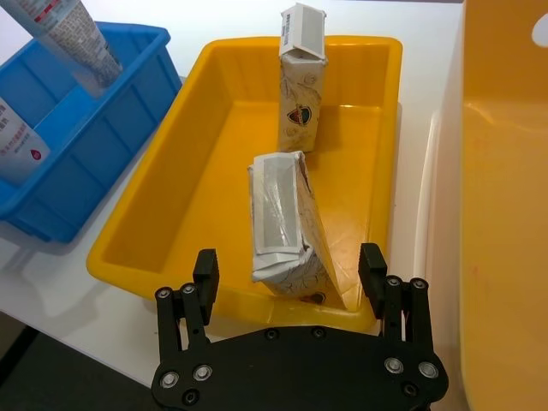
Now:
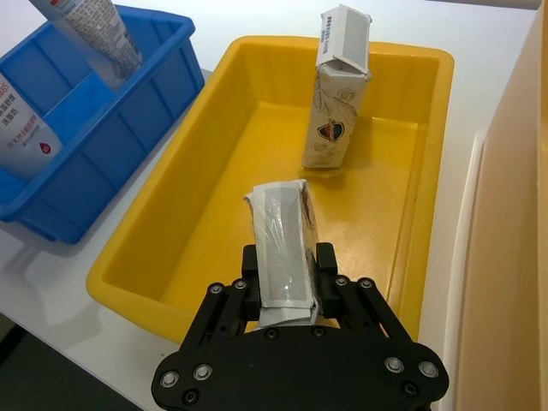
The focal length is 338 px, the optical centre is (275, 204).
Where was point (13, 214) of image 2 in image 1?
[8, 213]
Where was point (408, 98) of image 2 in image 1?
[367, 84]
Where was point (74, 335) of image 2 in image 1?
[73, 324]
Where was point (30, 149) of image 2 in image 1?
[21, 156]
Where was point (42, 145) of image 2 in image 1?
[33, 151]
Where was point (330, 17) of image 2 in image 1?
[288, 14]
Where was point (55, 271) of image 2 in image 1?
[51, 269]
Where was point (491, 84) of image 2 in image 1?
[443, 70]
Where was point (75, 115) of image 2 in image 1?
[62, 126]
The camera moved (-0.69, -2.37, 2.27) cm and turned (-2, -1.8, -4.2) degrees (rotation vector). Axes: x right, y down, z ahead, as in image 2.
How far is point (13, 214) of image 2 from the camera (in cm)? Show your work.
Same point in image 1: (8, 213)
Lens distortion: small
Corrected for the turn = (8, 213) rotated by (2, 1.8, 4.2) degrees = (25, 182)
Parallax in y = 182 - 214 = -32 px
Pixels from centre = 182 - 204 = -22 px
Depth = (focal length * move down - pixels from centre * move ahead) / parallax = (338 * (-2.37) - (-22) * 2.27) / (-32) = (-801.06 - (-49.94)) / (-32) = -751.12 / (-32) = 23.5 cm
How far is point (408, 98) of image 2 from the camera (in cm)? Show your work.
Same point in image 1: (367, 84)
Lens distortion: small
Corrected for the turn = (367, 84) rotated by (2, 1.8, 4.2) degrees = (389, 77)
Parallax in y = 77 - 98 = -21 px
Pixels from centre = 77 - 204 = -127 px
Depth = (focal length * move down - pixels from centre * move ahead) / parallax = (338 * (-2.37) - (-127) * 2.27) / (-21) = (-801.06 - (-288.29)) / (-21) = -512.77 / (-21) = 24.4 cm
